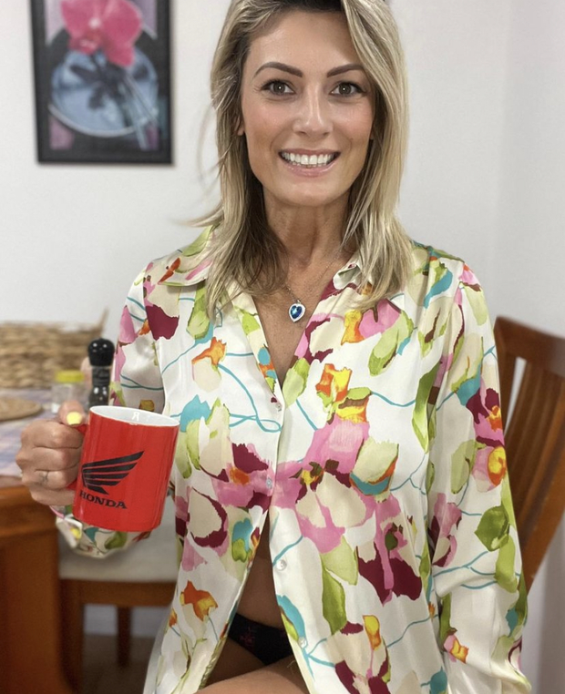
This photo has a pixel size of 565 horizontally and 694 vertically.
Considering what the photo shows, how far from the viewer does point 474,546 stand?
0.83 meters

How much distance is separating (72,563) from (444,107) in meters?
1.40

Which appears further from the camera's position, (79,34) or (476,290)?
(79,34)

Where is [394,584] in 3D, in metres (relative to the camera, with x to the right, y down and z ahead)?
(0.14, 0.30, 0.85)

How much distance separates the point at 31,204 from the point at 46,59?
39 centimetres

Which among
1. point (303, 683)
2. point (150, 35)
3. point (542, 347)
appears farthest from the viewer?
point (150, 35)

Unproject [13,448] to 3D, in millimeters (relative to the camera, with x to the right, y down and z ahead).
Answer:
(-544, 205, 1354)

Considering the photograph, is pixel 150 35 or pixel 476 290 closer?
pixel 476 290

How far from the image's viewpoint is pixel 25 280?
6.45 feet

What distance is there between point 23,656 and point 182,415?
726 mm

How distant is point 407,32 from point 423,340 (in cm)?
115

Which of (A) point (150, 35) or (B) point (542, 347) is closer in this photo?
(B) point (542, 347)

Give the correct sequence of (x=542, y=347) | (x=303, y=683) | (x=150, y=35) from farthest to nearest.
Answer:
(x=150, y=35) > (x=542, y=347) > (x=303, y=683)

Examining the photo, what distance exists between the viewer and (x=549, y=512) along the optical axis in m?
1.04

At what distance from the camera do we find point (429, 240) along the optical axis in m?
1.82

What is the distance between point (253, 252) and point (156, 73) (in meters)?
1.04

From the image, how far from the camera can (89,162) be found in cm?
187

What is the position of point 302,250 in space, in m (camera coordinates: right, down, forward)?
(0.03, -0.14, 1.00)

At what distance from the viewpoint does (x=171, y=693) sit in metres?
0.89

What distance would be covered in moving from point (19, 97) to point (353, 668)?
67.1 inches

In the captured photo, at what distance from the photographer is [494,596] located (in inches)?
32.6

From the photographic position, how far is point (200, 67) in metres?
1.80

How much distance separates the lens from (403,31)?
5.53ft
